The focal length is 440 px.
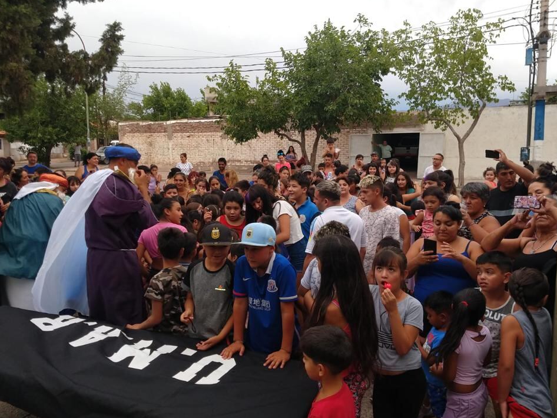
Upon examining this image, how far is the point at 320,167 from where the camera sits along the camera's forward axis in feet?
35.9

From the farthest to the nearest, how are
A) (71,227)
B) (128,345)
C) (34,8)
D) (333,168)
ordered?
(34,8) → (333,168) → (71,227) → (128,345)

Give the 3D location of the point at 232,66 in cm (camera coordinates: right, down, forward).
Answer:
(-175, -538, 1684)

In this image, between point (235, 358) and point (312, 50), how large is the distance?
14.5 metres

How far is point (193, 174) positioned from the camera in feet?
33.3

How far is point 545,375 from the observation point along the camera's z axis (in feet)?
8.83

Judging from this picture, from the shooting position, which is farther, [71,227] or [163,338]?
[71,227]

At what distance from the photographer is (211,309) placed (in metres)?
3.18

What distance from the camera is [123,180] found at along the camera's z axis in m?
3.81

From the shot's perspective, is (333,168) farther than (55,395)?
Yes

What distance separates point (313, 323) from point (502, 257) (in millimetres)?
1446

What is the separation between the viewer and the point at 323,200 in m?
4.32

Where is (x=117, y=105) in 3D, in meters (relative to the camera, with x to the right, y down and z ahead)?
(-15.09, -9.71, 41.76)

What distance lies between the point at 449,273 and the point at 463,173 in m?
14.7

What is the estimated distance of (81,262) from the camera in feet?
13.0

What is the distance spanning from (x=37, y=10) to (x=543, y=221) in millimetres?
14650

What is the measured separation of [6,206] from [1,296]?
3.97ft

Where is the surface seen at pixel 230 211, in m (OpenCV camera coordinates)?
(-0.50, 0.02, 4.61)

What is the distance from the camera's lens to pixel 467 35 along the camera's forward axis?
15.5 m

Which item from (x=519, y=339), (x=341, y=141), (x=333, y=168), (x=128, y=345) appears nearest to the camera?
(x=519, y=339)

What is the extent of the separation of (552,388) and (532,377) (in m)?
0.20

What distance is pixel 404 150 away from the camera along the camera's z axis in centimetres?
2422

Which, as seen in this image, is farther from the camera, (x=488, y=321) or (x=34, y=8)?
(x=34, y=8)
